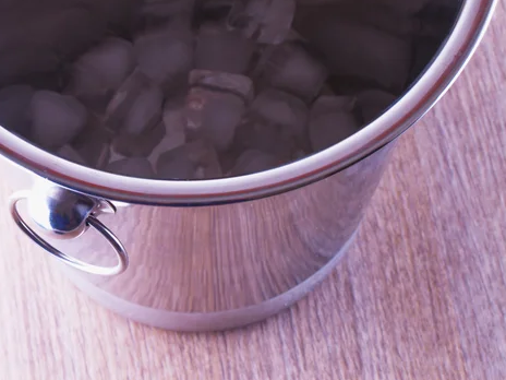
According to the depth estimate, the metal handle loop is 440 mm from the camera.
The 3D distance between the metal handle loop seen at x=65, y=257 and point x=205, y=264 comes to 51 mm.
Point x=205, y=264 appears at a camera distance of 428 mm.
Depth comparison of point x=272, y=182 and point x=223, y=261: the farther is point x=223, y=261.
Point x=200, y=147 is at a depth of 535 mm.
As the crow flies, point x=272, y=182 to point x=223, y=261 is 71 mm.
